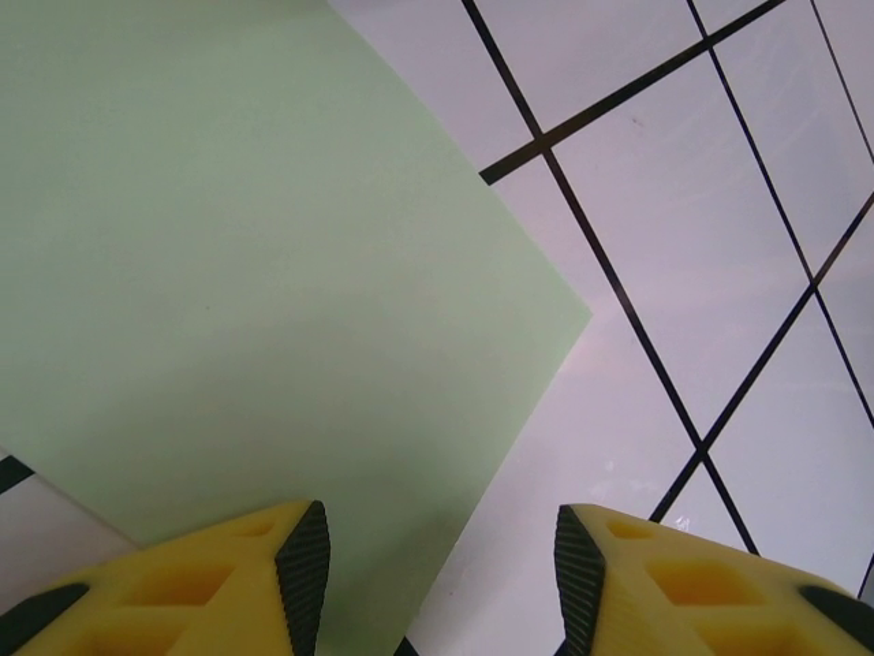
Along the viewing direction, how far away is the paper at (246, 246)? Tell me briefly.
About 9.7 cm from the camera.
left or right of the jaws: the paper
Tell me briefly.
Left, no doubt.
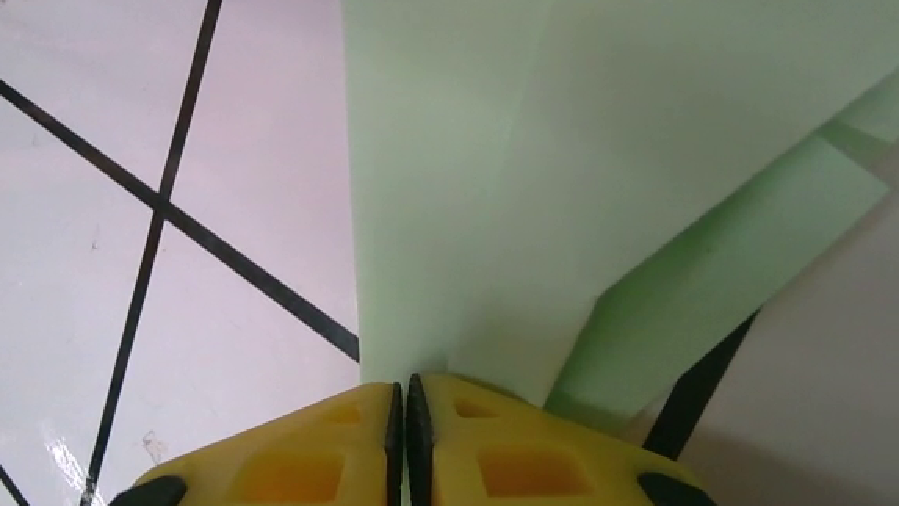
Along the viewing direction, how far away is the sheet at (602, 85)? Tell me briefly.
About 7.6 cm from the camera.
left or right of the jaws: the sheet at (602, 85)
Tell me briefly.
Right, no doubt.
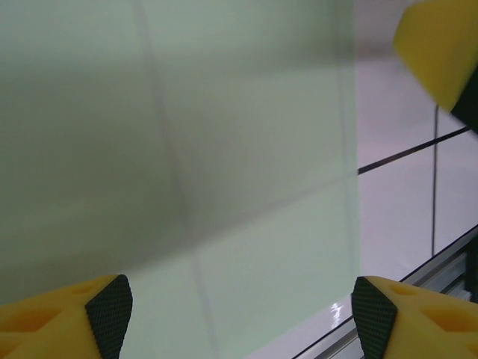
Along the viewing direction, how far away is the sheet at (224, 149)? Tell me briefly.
About 13.0 cm from the camera.
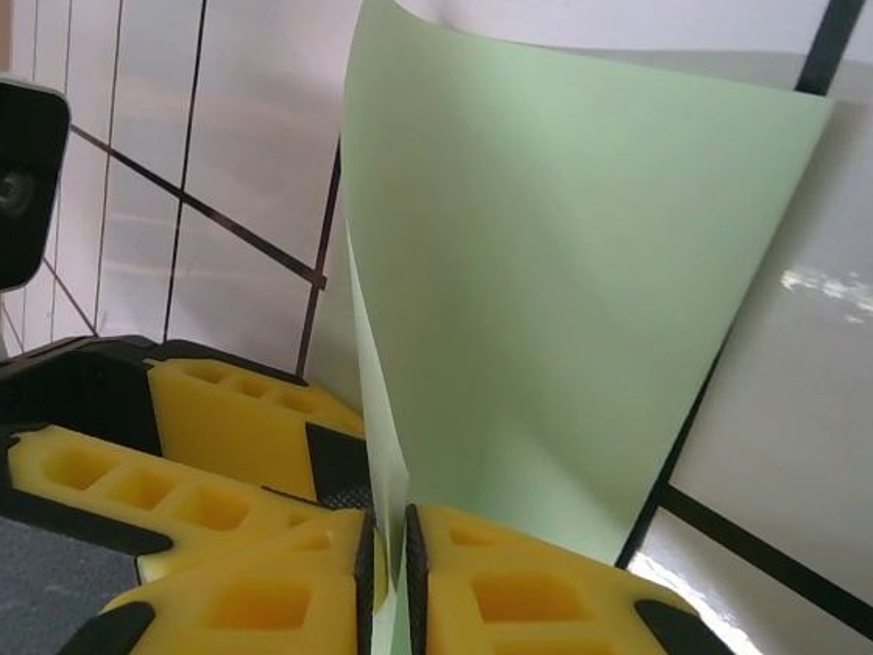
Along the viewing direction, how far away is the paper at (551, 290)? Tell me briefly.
About 11.0 cm from the camera.
